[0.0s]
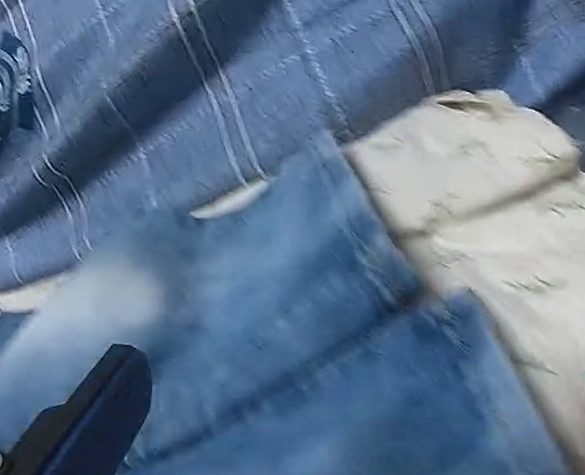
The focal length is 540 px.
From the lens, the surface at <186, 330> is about 11.5 in away.
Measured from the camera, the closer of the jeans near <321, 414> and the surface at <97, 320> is the jeans near <321, 414>.
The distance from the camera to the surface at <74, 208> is 17.0 in.
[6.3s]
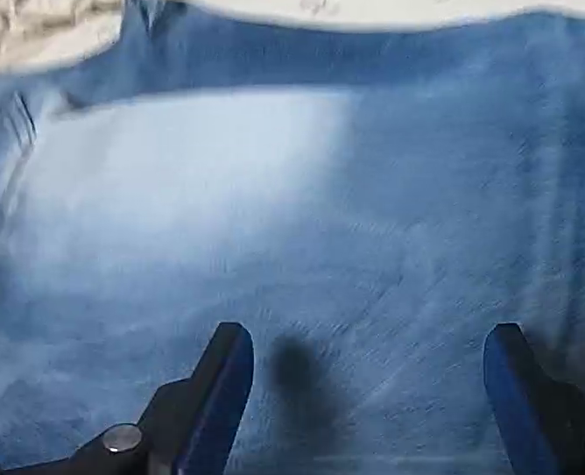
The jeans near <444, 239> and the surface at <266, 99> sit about 3.8 in from each other.
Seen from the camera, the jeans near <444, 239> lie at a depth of 5.8 in.
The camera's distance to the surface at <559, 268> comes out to 5.0 in.
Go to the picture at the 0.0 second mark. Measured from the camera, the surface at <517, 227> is 10.4 in away.
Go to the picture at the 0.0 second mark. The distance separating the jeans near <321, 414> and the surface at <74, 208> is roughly 12.3 in.
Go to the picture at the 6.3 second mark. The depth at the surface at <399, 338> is 5.4 in.
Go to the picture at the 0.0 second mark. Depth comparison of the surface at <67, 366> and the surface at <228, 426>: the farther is the surface at <67, 366>.
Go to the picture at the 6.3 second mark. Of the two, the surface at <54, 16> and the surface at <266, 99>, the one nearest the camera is the surface at <266, 99>.
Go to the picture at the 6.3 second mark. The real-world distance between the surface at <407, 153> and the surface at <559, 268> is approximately 2.5 in.
